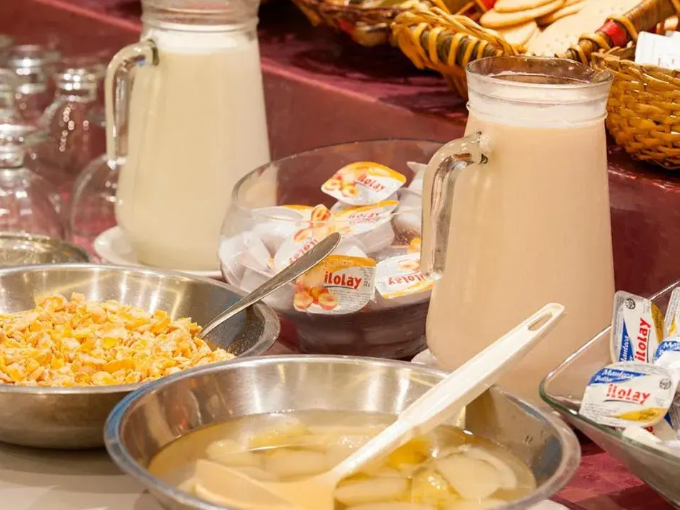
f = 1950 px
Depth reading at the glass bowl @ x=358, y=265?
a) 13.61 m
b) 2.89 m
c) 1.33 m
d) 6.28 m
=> c
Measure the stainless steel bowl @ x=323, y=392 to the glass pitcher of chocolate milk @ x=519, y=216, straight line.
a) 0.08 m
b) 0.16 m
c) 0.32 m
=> b
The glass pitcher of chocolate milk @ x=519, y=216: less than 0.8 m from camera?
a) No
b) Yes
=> a
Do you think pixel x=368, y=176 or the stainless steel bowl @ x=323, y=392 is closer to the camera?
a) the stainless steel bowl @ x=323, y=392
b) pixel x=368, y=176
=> a
